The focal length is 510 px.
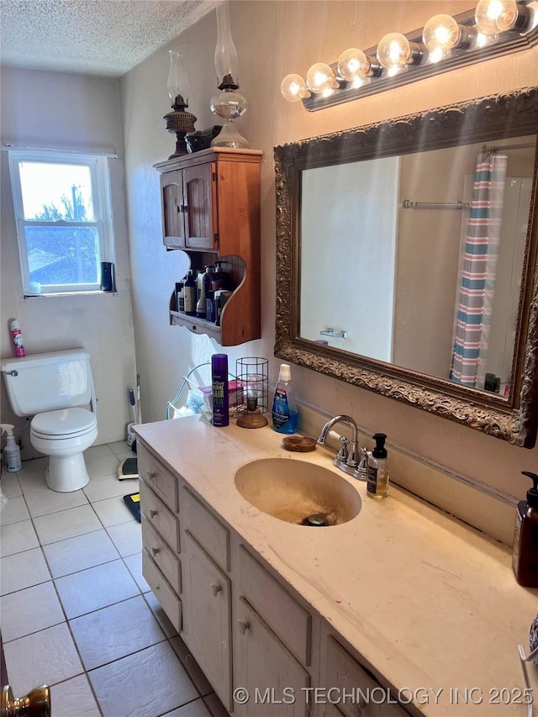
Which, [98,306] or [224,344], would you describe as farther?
[98,306]

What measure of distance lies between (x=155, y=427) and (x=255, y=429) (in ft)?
1.28

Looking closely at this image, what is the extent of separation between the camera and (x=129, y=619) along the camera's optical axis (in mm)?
2117

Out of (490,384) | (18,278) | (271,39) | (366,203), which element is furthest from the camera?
(18,278)

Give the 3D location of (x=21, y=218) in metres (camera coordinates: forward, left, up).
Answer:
(3.19, 1.54, 0.87)

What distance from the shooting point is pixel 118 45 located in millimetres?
2664

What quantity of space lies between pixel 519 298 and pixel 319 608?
0.78 metres

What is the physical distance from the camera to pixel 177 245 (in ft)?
7.50

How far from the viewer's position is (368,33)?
4.71 ft

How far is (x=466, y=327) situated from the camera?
4.14 ft

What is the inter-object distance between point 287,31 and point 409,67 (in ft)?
2.13

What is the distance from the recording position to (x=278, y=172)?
1813 millimetres

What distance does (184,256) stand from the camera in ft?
8.91

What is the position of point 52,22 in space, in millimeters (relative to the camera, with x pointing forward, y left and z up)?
(2334, 986, 1531)

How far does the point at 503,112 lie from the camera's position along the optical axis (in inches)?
43.4

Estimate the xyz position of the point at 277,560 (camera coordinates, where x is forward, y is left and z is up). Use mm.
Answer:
(1178, -20, -464)

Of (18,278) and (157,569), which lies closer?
(157,569)

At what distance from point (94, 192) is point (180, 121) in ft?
4.89

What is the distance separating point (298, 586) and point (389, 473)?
535 millimetres

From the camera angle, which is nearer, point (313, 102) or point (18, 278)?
point (313, 102)

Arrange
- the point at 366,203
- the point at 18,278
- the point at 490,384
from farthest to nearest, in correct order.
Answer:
1. the point at 18,278
2. the point at 366,203
3. the point at 490,384

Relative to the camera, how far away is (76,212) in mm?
3396

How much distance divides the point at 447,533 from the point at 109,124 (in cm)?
319
